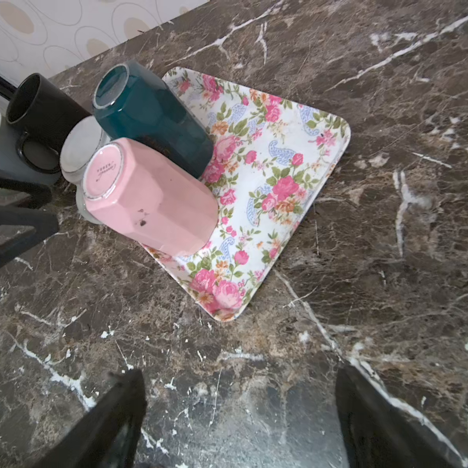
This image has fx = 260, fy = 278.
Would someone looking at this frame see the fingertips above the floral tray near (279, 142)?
No.
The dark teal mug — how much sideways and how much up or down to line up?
Needs 0.090 meters left and 0.072 meters up to point at the dark teal mug.
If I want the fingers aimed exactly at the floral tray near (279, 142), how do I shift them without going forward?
Translate 0.044 meters right and 0.041 meters up.
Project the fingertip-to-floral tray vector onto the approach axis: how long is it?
0.232 meters more.
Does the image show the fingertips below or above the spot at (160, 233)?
In the image, the fingertips are below the spot at (160, 233).
